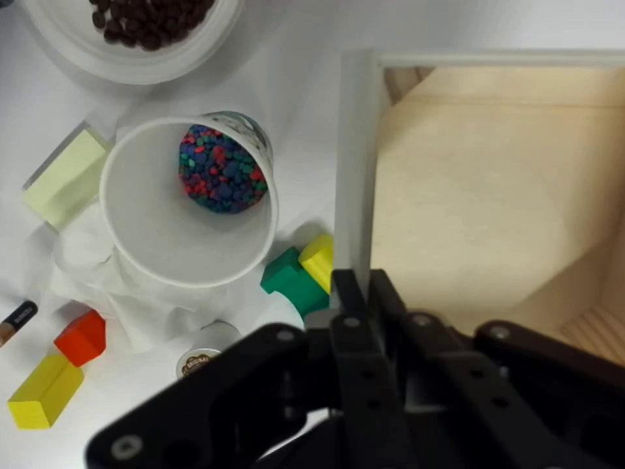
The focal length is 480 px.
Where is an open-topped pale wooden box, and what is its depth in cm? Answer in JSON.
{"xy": [513, 200], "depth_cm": 20.8}
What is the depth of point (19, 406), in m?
0.36
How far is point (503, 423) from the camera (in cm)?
8.1
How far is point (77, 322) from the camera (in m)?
0.38
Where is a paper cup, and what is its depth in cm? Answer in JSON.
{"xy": [194, 246], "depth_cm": 27.9}
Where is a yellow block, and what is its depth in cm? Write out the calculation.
Position in the image: (38, 401)
Edge pixels: (26, 379), (63, 409)
Span in pixels = sqrt((63 - 26)^2 + (409 - 379)^2) = 48 px
Physical span ≈ 3.8 cm
Depth = focal length * physical span / span in pixels = 480 * 3.8 / 48 = 38.0 cm
